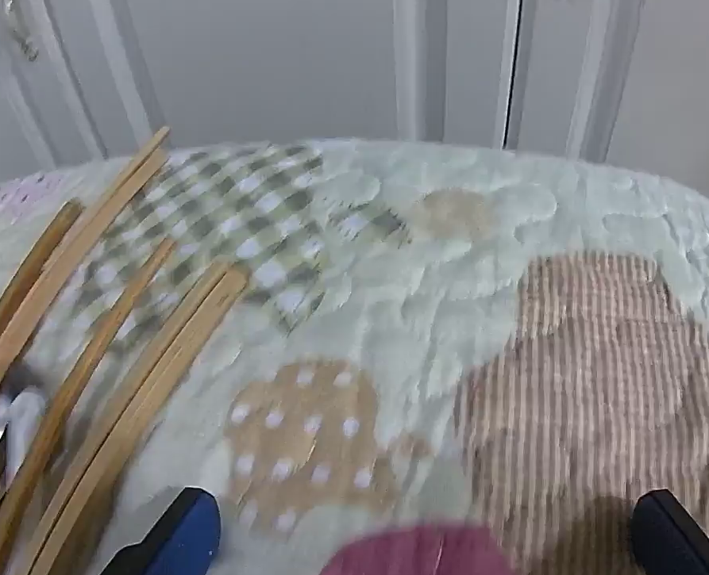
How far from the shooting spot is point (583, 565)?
8.8cm

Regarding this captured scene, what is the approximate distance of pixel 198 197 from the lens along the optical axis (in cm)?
19.1

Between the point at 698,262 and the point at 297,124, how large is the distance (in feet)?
1.288

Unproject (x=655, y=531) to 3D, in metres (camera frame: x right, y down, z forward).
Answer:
(0.063, 0.050, 0.079)

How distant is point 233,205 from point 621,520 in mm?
166

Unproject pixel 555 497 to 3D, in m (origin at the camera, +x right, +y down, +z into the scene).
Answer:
(0.047, 0.049, 0.101)

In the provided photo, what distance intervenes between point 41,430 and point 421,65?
15.39 inches

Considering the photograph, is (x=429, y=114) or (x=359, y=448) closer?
(x=359, y=448)

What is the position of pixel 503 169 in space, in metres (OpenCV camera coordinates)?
(0.057, -0.047, 0.181)

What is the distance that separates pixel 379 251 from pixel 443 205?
3.1 centimetres

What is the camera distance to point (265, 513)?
0.108 meters

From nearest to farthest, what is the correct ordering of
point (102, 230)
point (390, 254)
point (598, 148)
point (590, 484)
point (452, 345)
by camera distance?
1. point (590, 484)
2. point (452, 345)
3. point (390, 254)
4. point (102, 230)
5. point (598, 148)

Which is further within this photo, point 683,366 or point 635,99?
point 635,99

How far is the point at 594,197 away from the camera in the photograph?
16.9 cm

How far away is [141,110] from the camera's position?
461 millimetres

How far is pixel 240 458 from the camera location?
118 millimetres

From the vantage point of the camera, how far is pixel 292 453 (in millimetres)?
118

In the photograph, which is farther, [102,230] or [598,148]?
[598,148]

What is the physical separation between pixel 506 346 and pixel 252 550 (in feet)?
0.283

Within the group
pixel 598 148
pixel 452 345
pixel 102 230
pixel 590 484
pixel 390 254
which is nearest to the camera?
pixel 590 484

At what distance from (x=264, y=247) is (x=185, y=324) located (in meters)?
0.038

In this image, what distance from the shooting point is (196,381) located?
5.31 inches

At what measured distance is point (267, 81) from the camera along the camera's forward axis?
0.426 metres
